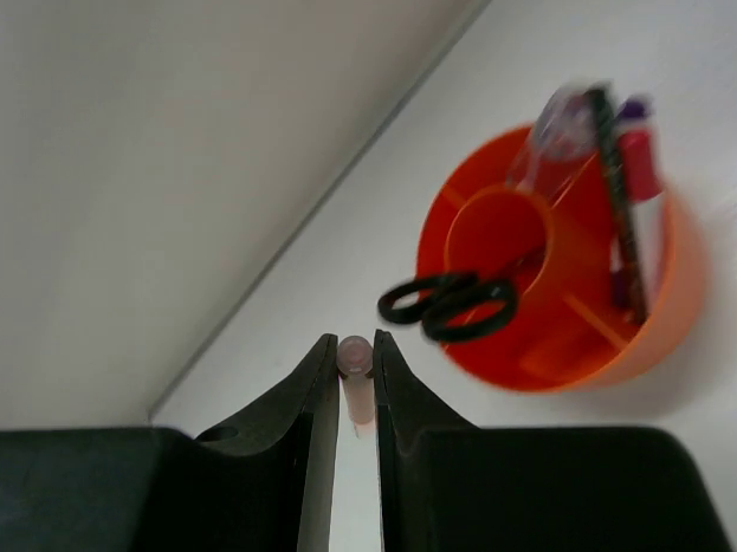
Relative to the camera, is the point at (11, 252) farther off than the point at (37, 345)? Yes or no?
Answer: No.
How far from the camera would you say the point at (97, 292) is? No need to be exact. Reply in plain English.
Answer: It's roughly 58 cm from the lens.
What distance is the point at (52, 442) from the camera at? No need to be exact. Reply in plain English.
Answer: Estimated at 3 cm.
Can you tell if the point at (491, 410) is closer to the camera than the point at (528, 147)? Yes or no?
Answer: No.
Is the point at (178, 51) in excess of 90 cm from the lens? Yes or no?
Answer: No.
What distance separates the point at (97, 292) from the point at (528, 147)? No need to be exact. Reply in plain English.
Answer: Somewhere around 54 cm.
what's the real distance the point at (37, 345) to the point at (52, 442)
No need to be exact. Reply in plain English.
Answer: Just about 72 cm.
